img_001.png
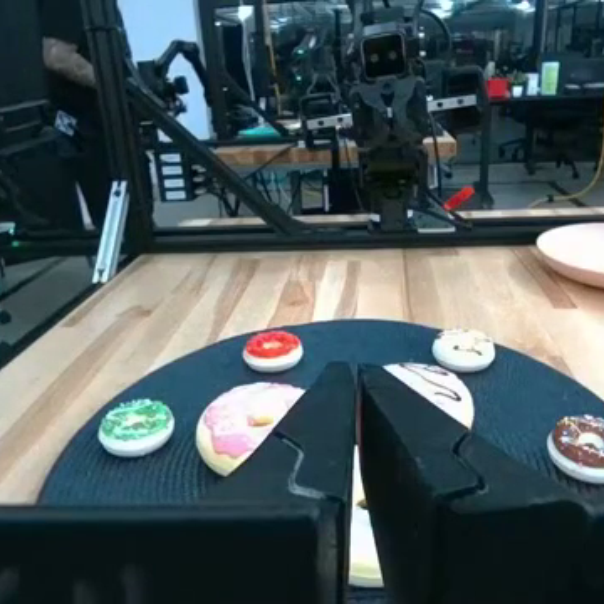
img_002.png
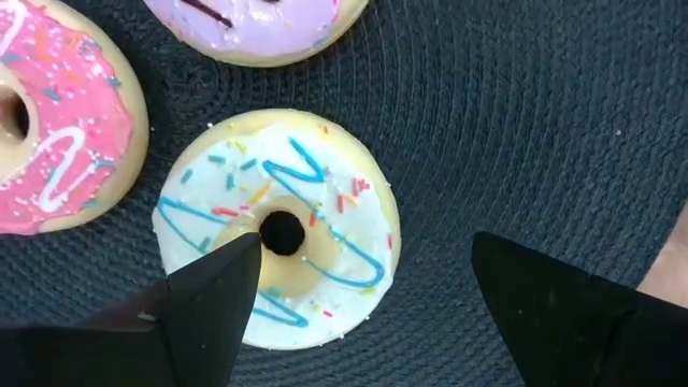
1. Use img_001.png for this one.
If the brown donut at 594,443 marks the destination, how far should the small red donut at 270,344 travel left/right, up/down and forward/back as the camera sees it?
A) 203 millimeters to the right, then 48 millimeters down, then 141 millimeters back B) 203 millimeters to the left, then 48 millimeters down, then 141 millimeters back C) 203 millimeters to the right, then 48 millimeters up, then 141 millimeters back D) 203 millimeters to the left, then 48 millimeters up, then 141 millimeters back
A
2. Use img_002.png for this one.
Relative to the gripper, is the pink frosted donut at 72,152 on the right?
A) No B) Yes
A
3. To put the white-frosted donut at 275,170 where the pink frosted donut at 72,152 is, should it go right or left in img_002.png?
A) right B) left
B
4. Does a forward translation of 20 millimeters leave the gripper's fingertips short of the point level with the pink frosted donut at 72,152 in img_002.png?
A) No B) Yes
A
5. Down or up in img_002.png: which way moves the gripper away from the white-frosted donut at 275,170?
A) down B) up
A
